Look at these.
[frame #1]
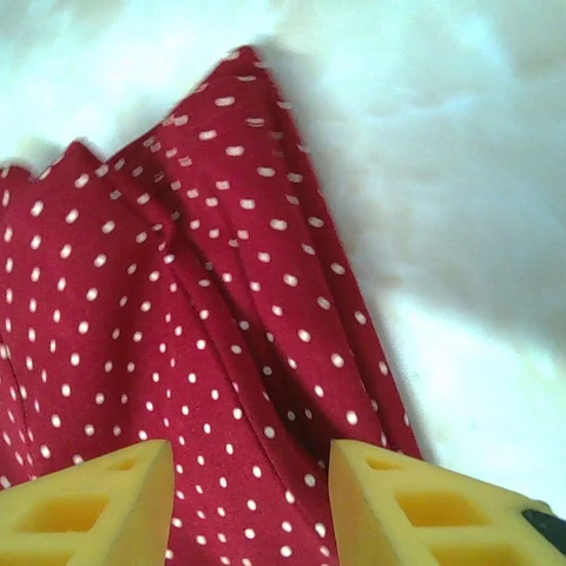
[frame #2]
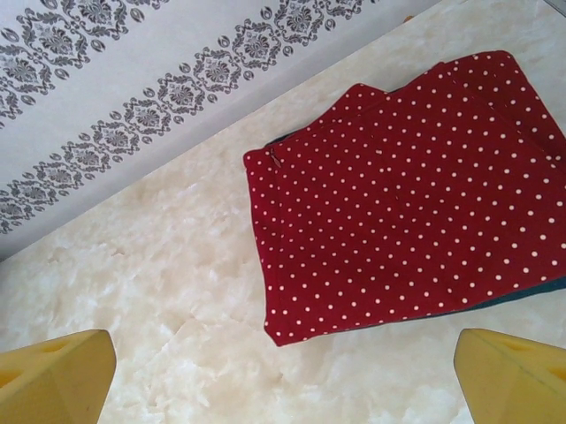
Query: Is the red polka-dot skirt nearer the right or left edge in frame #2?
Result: right
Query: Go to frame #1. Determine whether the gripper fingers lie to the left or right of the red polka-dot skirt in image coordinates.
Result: right
